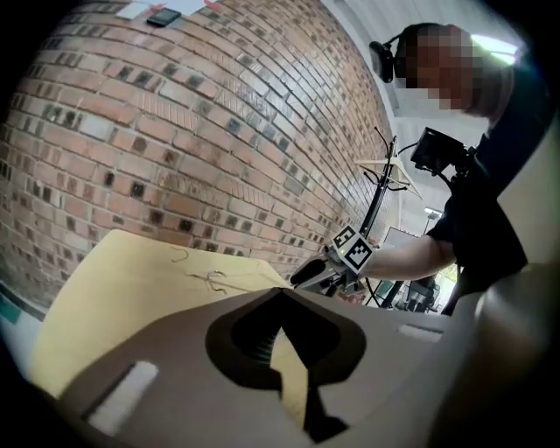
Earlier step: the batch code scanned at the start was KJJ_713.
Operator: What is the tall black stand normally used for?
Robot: Hanging coats and clothes
Operator: What's the range from the camera to the spot at pixel [253, 282]? Report lengths in centimeters.
Robot: 41.0
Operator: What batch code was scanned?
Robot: KJJ_713
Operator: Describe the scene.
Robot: A fisheye view shows a room with a brick wall and a pale yellow surface in front of it. On the right, a person in dark clothing with a pixelated face reaches in, near a device with a black-and-white square marker. A dark stand is visible behind them.
Operator: What depth would a depth sensor at the camera report for the spot at pixel [222, 275]? Report lengths in centimeters.
Robot: 36.7
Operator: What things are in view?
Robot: Brick wall, pale yellow surface, person, coat rack, square-patterned marker
